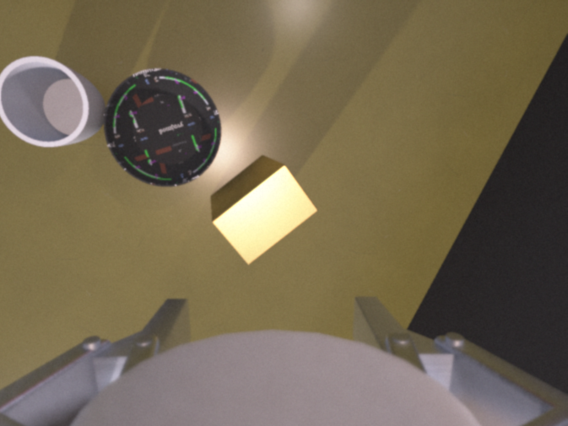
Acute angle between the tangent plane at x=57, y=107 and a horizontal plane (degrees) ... 0
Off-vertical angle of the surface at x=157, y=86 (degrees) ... 34
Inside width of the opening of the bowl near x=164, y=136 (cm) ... 10
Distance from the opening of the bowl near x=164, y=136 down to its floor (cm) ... 4
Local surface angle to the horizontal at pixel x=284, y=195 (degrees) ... 0
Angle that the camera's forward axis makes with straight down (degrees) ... 17
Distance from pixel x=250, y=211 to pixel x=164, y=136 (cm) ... 15
